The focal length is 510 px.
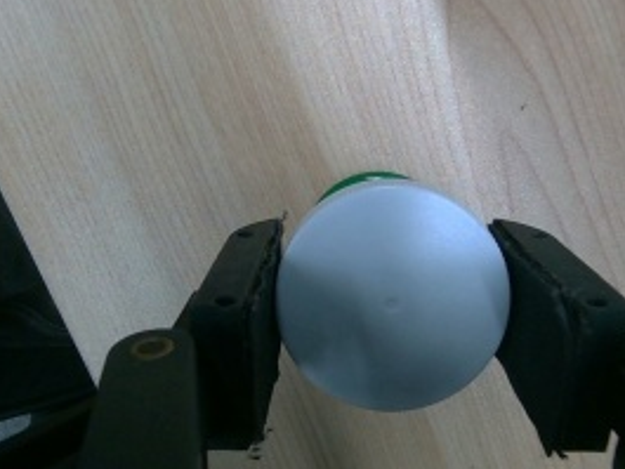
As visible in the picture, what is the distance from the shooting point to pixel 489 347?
0.08 metres

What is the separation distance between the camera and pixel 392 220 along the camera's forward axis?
80 millimetres

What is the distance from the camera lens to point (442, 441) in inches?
5.79

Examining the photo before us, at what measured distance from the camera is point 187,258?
0.14 meters

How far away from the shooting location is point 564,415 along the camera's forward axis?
0.07 metres

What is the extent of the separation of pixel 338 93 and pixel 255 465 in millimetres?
109

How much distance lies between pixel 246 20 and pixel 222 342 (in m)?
0.09

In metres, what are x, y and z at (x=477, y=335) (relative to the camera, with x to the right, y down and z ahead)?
(0.026, 0.016, 0.080)

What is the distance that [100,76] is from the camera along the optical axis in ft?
0.45

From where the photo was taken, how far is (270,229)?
9.7 cm

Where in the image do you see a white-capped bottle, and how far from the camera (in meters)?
(390, 305), 0.080 meters

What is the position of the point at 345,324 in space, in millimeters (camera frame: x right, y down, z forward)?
(5, 14, 81)

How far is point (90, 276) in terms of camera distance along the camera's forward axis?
0.481 ft

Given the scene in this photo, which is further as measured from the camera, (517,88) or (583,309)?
(517,88)

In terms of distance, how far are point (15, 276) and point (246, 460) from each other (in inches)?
6.20

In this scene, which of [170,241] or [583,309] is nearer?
[583,309]

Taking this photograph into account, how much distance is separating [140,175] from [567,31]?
118 mm
